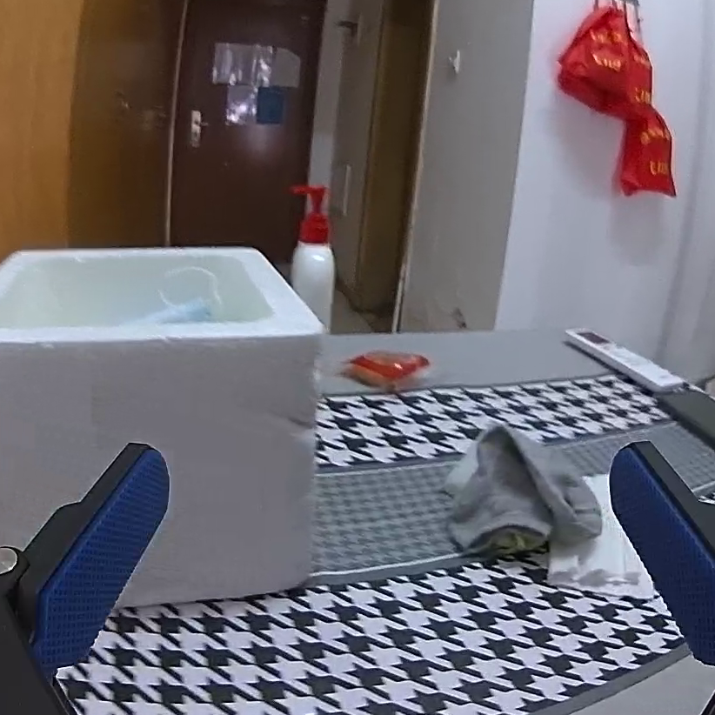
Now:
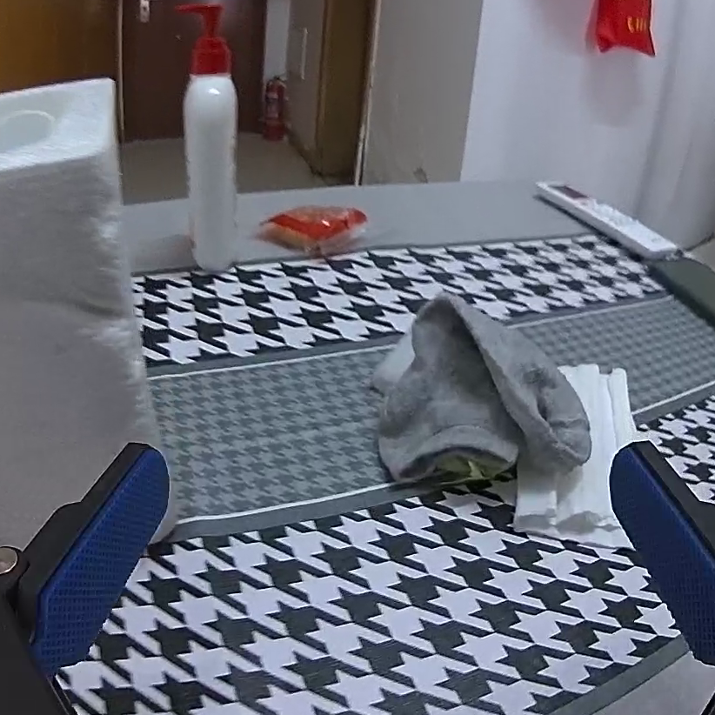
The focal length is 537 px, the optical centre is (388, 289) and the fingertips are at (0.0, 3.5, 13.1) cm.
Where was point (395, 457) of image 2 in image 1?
[463, 535]
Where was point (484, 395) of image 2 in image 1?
[528, 491]
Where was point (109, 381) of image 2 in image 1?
[298, 469]
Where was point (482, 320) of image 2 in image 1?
[525, 441]
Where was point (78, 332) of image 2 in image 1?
[289, 437]
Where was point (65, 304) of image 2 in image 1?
[284, 419]
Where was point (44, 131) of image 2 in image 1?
[209, 287]
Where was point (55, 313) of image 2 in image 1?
[277, 424]
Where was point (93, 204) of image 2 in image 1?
[312, 360]
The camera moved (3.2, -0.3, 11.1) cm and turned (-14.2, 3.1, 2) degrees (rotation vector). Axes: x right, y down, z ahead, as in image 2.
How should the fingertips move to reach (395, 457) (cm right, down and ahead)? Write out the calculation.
In image 1: (463, 535)
Lens distortion: too large to triangulate
Depth ≈ 24.2 cm
Right of the camera ≈ 0.3 cm
Down from the camera ≈ 7.9 cm
Offset = (right, down, depth) − fingertips = (0.3, 7.9, 24.2) − (0.0, 3.5, 13.1) = (0.3, 4.4, 11.1) cm
Would the fingertips close on that exact spot? no
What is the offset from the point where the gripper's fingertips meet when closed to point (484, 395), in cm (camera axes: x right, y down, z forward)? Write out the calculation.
In image 1: (528, 491)
Lens distortion: too large to triangulate
Depth ≈ 23.9 cm
Right of the camera ≈ 4.4 cm
Down from the camera ≈ 4.8 cm
Offset = (right, down, depth) − fingertips = (4.4, 4.8, 23.9) − (0.0, 3.5, 13.1) = (4.4, 1.3, 10.8) cm
Would the fingertips close on that exact spot? no
